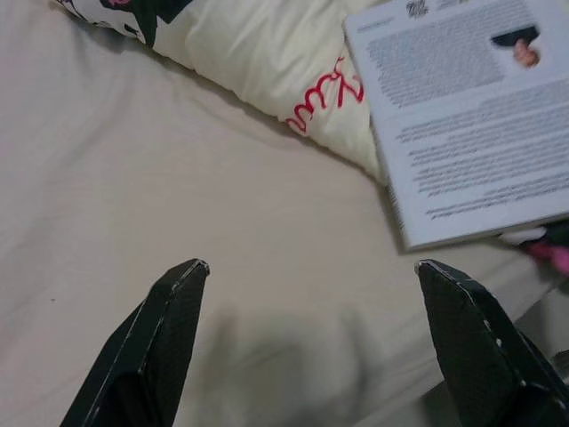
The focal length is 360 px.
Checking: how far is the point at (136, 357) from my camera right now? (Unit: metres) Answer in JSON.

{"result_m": 0.069}

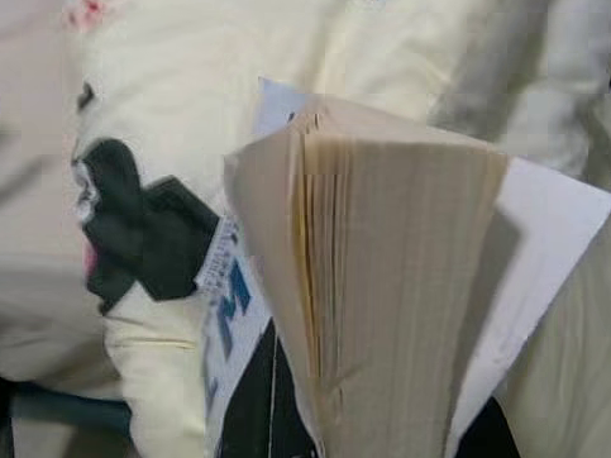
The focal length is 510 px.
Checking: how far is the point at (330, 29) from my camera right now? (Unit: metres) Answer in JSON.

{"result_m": 0.276}

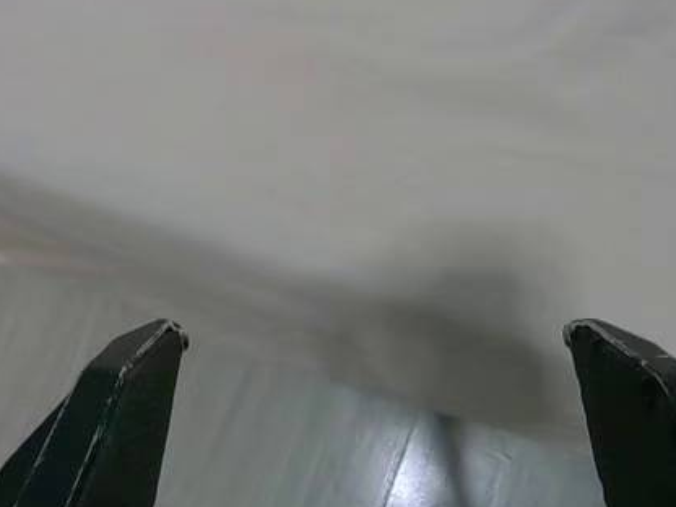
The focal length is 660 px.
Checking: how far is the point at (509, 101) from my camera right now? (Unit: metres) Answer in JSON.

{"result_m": 0.243}

